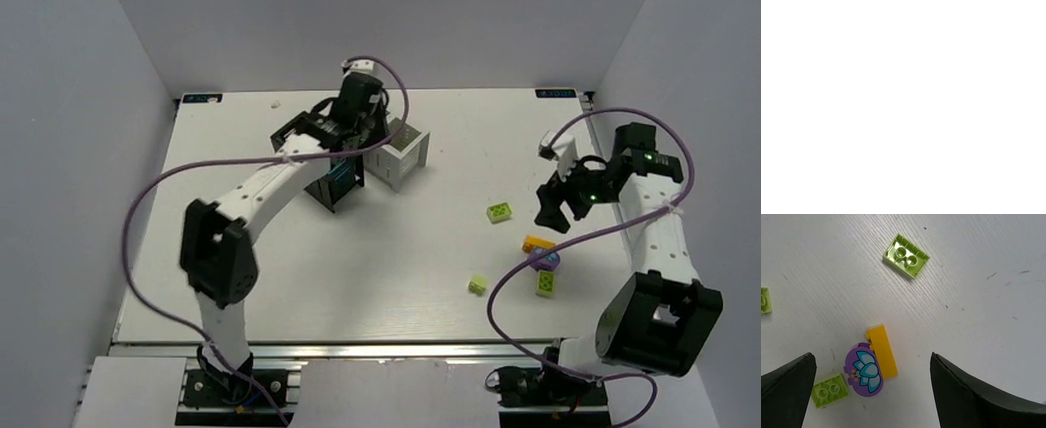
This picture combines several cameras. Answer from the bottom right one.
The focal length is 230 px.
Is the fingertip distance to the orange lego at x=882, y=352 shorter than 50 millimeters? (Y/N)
N
